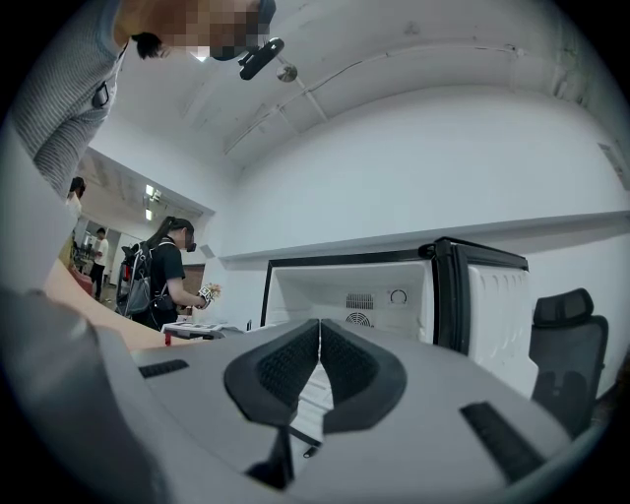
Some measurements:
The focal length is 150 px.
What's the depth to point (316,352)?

102 mm or so.

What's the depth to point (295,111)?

1409 mm or so.

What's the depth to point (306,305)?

510 mm or so.

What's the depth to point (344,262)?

308 mm or so.

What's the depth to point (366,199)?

920 mm or so.

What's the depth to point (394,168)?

871 mm or so.

